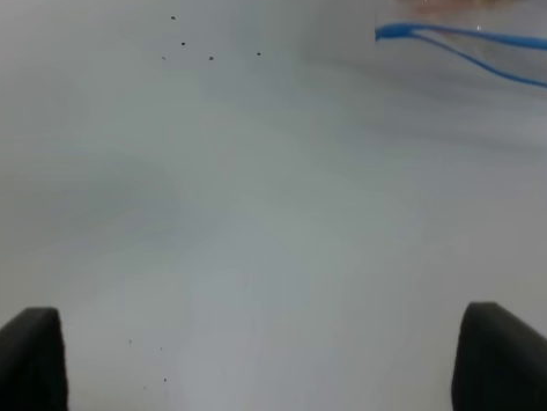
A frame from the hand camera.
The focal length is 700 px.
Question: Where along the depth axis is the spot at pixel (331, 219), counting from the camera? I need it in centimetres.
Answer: 35.8cm

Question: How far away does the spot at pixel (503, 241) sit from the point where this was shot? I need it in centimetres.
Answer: 35.9cm

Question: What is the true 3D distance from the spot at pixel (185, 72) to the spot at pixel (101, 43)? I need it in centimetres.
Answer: 5.0cm

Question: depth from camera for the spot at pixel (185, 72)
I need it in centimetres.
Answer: 38.2cm

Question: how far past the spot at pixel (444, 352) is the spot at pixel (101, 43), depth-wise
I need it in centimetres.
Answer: 5.5cm

